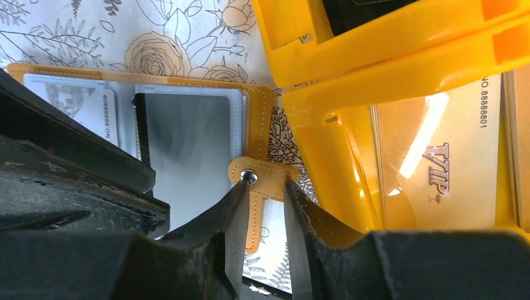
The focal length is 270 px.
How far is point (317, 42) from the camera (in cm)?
9.4
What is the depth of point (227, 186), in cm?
16.2
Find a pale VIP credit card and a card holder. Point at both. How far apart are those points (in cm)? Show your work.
Pale VIP credit card: pixel (437, 134), depth: about 13.3 cm
Card holder: pixel (118, 80), depth: about 15.3 cm
Difference across the image: about 17.3 cm
Depth difference = 15.3 - 13.3 = 2.0 cm
Distance = sqrt(difference across the image^2 + depth difference^2) = sqrt(17.3^2 + 2.0^2) = 17.4 cm
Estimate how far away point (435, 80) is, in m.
0.062
